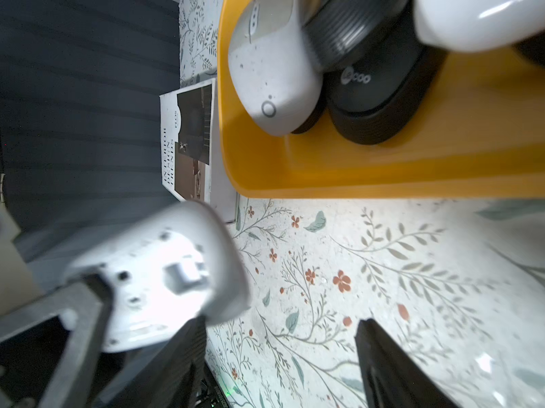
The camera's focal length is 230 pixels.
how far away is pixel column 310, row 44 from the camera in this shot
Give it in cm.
12.1
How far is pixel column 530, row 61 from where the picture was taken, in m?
0.091
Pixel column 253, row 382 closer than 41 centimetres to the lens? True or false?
True
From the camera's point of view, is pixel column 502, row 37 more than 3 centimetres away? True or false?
True
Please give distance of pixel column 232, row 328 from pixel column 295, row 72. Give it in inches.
13.3
